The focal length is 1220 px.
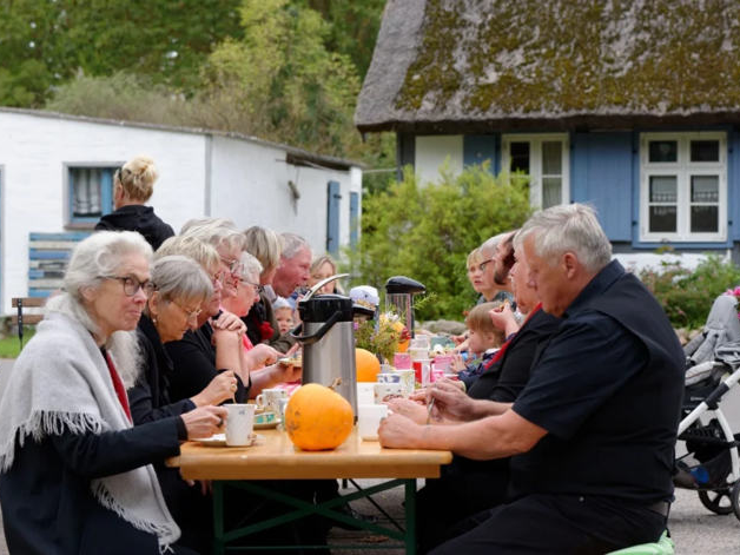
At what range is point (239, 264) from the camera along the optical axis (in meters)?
5.64

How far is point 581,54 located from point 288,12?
614 inches

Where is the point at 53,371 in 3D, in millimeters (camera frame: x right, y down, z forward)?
(-902, 269, 3492)

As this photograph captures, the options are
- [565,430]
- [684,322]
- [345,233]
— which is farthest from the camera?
[345,233]

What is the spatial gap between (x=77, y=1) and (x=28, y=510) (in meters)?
33.8

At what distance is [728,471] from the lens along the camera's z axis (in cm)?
662

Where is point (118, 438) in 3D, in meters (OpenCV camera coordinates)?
(-0.72, 0.46, 3.52)

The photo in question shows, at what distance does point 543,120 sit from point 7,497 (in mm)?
13483

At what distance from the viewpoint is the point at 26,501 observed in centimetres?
355

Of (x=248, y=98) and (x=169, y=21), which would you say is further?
(x=169, y=21)

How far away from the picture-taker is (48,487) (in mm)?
3564

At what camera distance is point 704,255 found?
16.2 meters

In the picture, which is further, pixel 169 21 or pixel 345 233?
pixel 169 21

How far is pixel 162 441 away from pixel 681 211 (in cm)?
1386

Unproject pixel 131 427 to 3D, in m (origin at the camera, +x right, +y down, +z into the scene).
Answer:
(-0.73, 0.46, 3.73)

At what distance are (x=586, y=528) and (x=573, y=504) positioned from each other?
0.08 meters

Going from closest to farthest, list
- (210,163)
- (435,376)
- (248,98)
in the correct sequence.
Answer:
(435,376) < (210,163) < (248,98)

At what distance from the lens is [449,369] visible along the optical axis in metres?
6.14

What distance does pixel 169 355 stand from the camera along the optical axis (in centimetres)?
459

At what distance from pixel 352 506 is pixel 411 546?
10.4ft

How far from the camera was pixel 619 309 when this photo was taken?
11.5 ft

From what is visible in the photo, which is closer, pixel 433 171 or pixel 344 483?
pixel 344 483

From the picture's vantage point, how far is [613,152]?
16645mm
